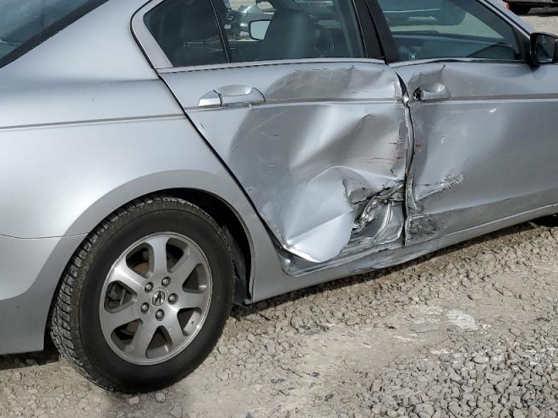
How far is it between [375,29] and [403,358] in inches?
55.6

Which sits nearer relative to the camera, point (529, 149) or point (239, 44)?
point (239, 44)

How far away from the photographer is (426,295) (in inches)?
172

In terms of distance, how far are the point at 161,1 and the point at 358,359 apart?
163cm

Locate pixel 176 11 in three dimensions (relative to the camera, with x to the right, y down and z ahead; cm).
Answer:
(-39, -75, 338)

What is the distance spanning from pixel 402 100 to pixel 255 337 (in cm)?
120

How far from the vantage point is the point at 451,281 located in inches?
180

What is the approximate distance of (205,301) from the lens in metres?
3.38

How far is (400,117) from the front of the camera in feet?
12.8

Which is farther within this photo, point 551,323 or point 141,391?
point 551,323

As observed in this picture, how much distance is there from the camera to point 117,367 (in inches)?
125

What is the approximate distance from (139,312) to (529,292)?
2107mm

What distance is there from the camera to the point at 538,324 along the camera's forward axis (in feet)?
13.4

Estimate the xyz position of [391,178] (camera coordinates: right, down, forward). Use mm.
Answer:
(480, -132, 3921)

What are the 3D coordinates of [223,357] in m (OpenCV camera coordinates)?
(-0.23, 0.61, 3.69)

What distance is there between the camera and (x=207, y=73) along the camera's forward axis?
3341 millimetres

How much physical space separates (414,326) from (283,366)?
2.32ft

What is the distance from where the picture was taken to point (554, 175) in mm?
4751

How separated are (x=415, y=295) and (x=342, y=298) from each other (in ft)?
1.17

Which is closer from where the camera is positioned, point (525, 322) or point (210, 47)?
point (210, 47)

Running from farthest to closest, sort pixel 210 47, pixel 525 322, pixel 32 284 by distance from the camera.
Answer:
pixel 525 322
pixel 210 47
pixel 32 284

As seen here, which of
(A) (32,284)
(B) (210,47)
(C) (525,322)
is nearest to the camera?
(A) (32,284)

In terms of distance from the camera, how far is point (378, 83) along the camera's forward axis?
3840 mm
